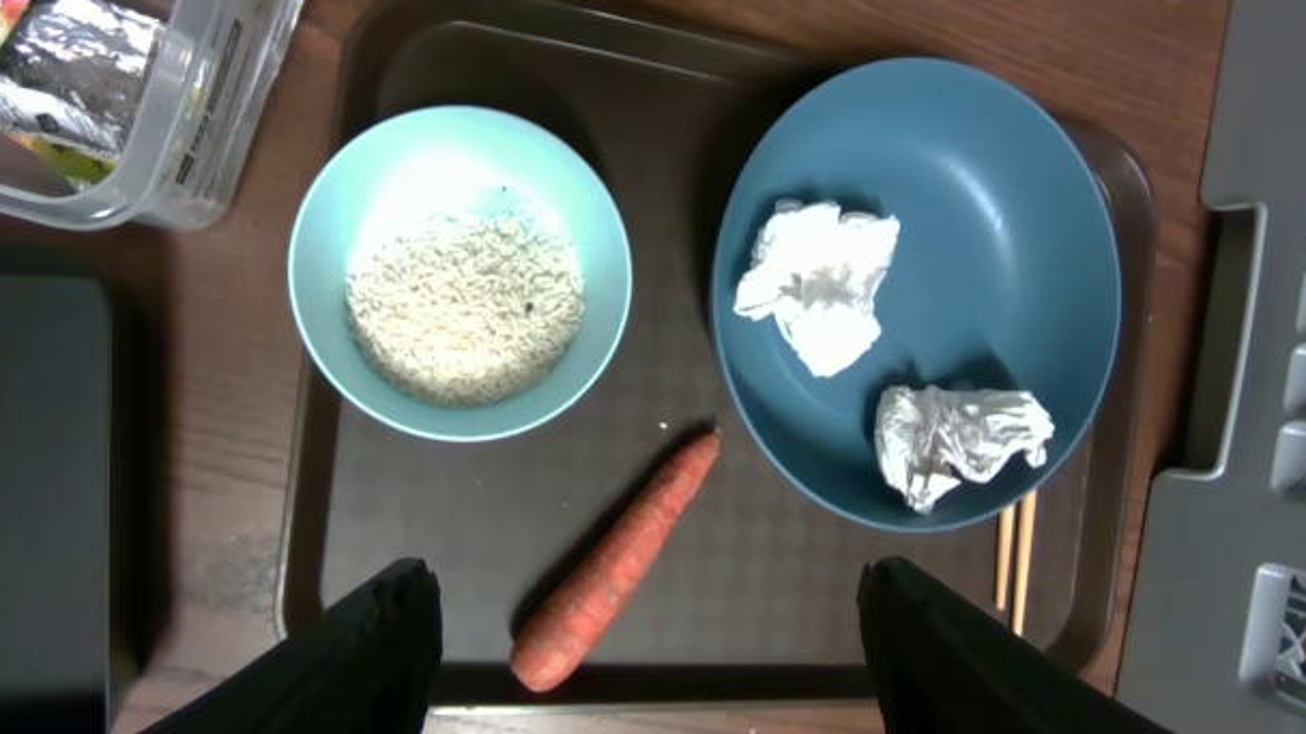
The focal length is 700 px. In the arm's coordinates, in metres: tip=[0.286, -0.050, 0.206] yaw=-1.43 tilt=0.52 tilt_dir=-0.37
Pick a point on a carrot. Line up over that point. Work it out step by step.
Carrot: at (566, 627)
Spot straight below the gripper: (518, 436)
Error right in the picture: about 0.022 m
Error up in the picture: about -0.081 m
Picture right, in the arm's axes = (cos(yaw), sin(yaw)) = (cos(-1.43), sin(-1.43)) = (0.140, -0.990)
Picture up, in the arm's axes = (-sin(yaw), cos(yaw)) = (0.990, 0.140)
Move = error right * picture right + error up * picture up = 0.022 * (0.140, -0.990) + (-0.081) * (0.990, 0.140) = (-0.077, -0.033) m
New position = tip + move = (0.286, -0.050) + (-0.077, -0.033) = (0.209, -0.083) m
Length of the move = sqrt((-0.077)^2 + (-0.033)^2) = 0.084 m
Lined up before the move (within 0.02 m)? 0.084 >= 0.02, so no
